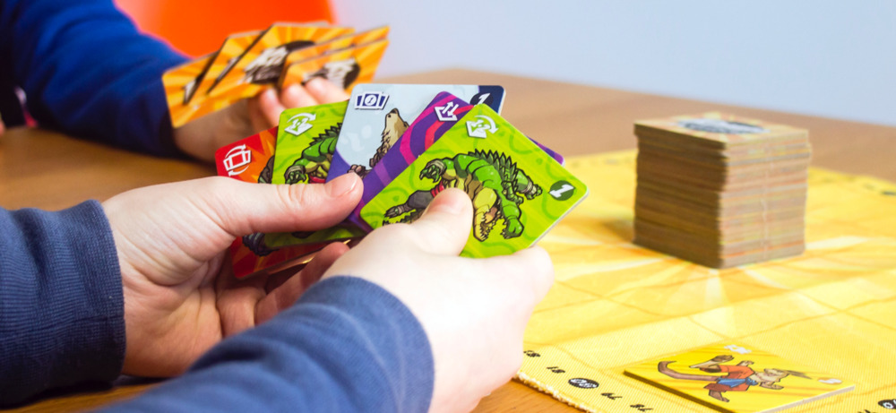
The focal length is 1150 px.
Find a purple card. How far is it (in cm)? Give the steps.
Position in the image: (417, 147)
Edges: (348, 217), (472, 106)
Span in the image = sqrt((472 - 348)^2 + (217 - 106)^2) = 166 px
Actual span: about 7.4 cm
Distance = focal length * actual span / span in the image = 1150 * 7.4 / 166 = 51.3 cm
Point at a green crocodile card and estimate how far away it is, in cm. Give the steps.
Position in the image: (488, 184)
Edges: (386, 185), (587, 189)
Span in the image = sqrt((587 - 386)^2 + (189 - 185)^2) = 201 px
Actual span: about 8.5 cm
Distance = focal length * actual span / span in the image = 1150 * 8.5 / 201 = 48.6 cm
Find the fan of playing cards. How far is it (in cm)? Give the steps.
Position in the image: (406, 167)
Edges: (218, 167), (581, 181)
Span in the image = sqrt((581 - 218)^2 + (181 - 167)^2) = 363 px
Actual span: about 15.9 cm
Distance = focal length * actual span / span in the image = 1150 * 15.9 / 363 = 50.4 cm
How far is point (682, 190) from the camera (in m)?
0.643
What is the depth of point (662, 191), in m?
0.656
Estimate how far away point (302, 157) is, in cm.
52.8
